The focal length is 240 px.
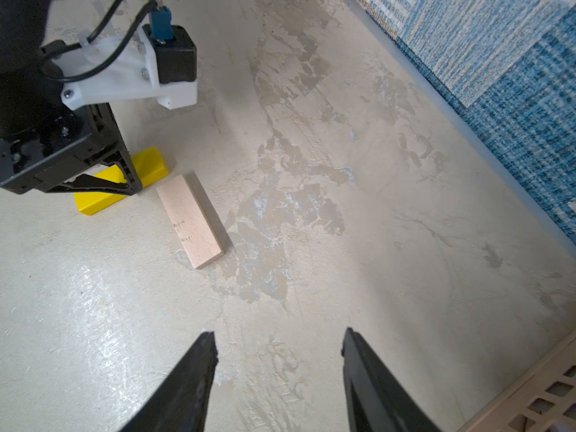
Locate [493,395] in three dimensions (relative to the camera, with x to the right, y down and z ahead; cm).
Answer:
(18.0, 14.7, 22.0)

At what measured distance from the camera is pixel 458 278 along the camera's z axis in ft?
0.812

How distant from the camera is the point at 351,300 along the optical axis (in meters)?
0.236

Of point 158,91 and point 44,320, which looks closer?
point 158,91

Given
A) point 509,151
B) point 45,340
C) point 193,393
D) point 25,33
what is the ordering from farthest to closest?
point 509,151, point 45,340, point 25,33, point 193,393

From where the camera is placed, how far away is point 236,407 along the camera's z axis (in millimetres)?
207

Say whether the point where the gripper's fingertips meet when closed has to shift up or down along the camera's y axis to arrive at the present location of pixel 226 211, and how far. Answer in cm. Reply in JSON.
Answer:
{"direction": "up", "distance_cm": 5.5}

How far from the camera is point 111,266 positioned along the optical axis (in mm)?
231

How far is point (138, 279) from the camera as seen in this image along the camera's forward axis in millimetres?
229

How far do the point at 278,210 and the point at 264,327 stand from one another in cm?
10.7

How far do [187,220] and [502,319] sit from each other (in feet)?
1.036

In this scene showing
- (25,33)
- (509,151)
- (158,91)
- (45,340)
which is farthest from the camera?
(509,151)

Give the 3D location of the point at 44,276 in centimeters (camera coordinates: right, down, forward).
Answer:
(-23.5, 5.4, 22.5)

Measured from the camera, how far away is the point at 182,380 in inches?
2.74

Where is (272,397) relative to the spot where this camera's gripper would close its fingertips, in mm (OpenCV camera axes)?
(-11, 97, 115)

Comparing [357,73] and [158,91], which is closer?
[158,91]

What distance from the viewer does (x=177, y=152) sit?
0.885 feet

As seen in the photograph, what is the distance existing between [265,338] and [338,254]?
0.335 feet

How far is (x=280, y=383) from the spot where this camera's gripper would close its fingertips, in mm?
146

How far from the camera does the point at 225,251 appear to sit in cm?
24.2

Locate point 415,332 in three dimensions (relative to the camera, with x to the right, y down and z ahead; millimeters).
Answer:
(119, 102, 231)

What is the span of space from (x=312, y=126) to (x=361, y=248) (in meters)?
0.143

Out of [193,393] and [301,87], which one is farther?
[301,87]

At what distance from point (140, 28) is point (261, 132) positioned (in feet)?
0.460

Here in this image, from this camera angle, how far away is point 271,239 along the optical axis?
9.77 inches

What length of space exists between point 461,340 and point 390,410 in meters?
0.225

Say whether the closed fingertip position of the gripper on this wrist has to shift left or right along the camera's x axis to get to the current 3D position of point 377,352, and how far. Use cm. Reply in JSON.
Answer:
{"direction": "right", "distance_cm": 8.4}
